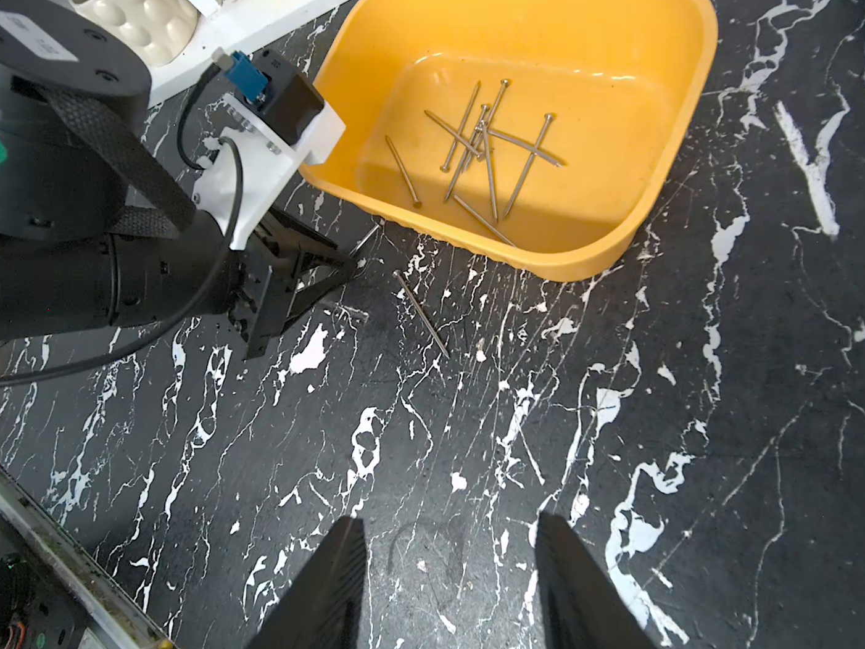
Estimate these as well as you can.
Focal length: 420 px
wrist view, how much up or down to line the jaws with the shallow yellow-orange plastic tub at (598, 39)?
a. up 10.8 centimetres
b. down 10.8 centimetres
a. up 10.8 centimetres
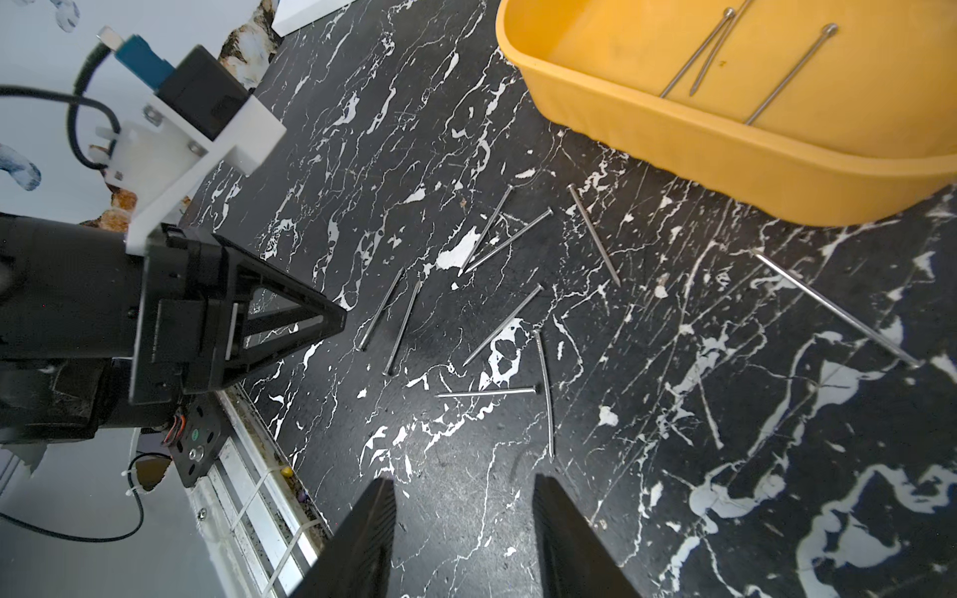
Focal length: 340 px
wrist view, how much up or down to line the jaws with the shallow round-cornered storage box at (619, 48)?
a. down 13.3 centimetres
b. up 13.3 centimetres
b. up 13.3 centimetres
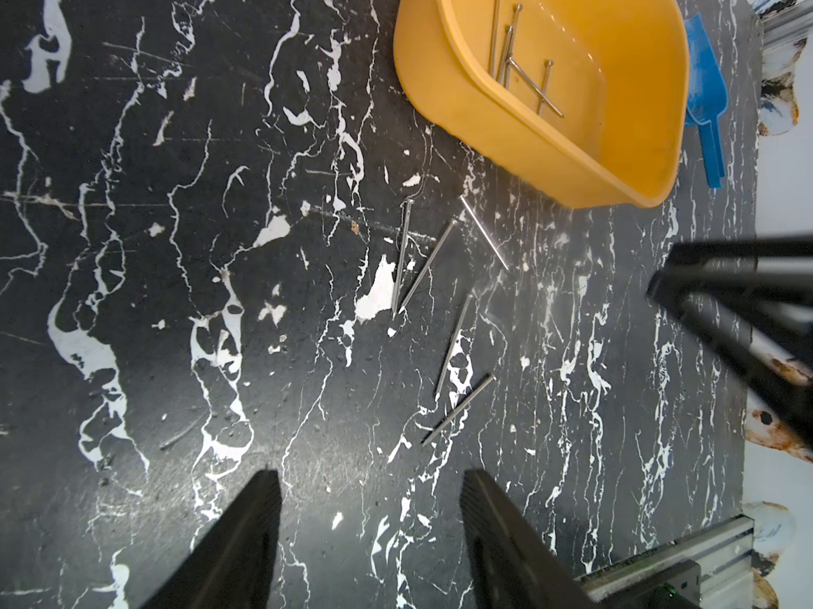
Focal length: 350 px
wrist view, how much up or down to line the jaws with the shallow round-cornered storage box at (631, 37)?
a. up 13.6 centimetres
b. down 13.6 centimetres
a. up 13.6 centimetres
